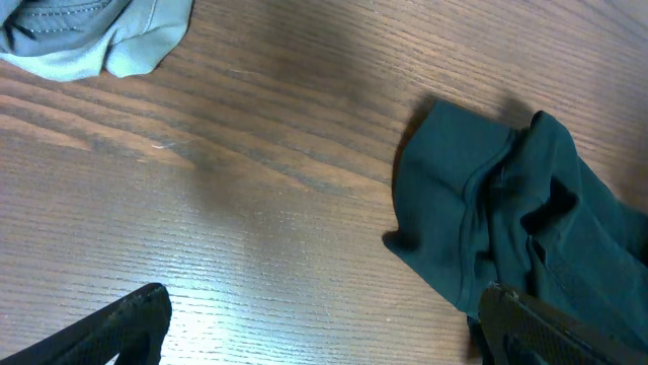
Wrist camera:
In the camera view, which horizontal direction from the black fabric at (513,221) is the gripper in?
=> left
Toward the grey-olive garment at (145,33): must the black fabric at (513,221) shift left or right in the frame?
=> left
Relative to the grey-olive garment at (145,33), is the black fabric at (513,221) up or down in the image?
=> down
